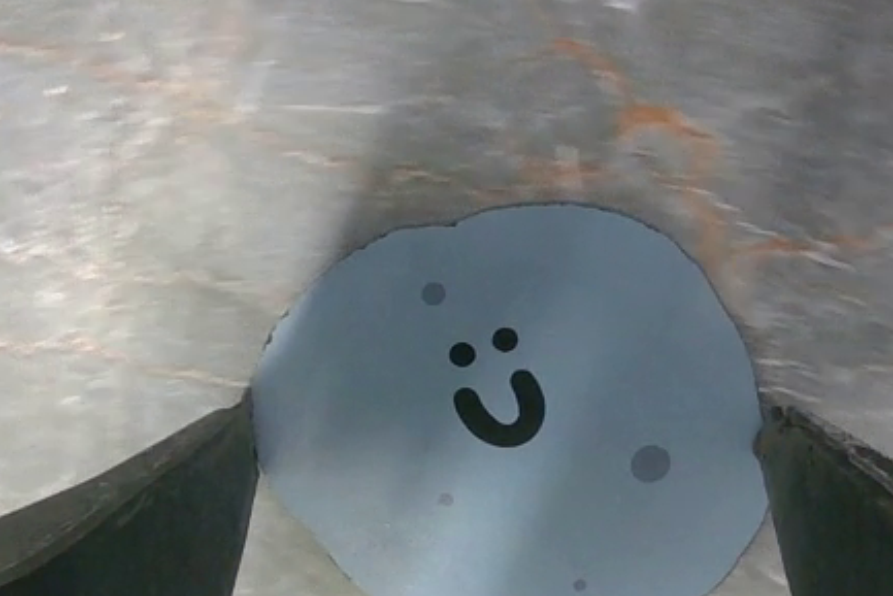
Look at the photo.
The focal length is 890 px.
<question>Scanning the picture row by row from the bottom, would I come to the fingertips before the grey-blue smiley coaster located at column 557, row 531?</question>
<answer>no</answer>
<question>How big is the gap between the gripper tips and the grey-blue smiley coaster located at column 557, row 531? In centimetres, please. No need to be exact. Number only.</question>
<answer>2</answer>
